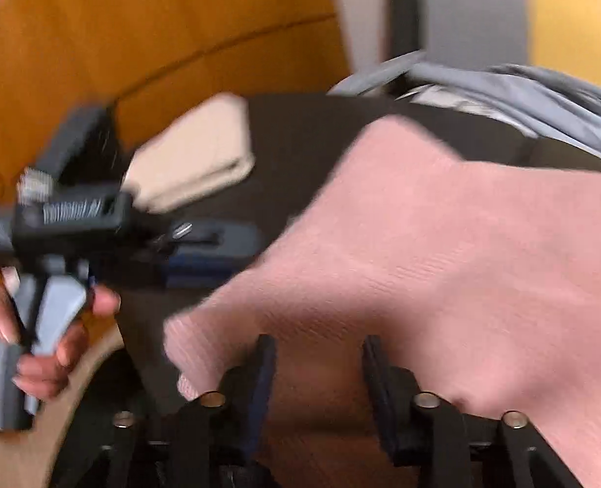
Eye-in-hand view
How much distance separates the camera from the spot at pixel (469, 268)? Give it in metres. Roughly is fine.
0.14 metres
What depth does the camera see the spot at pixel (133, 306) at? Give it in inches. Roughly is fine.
9 inches
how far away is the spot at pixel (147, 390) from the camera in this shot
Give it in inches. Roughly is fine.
7 inches
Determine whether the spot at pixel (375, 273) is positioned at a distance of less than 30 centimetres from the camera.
yes
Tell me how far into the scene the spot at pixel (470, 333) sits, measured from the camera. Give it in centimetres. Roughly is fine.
11 centimetres
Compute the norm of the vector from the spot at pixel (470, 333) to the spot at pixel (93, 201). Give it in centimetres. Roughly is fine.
16 centimetres
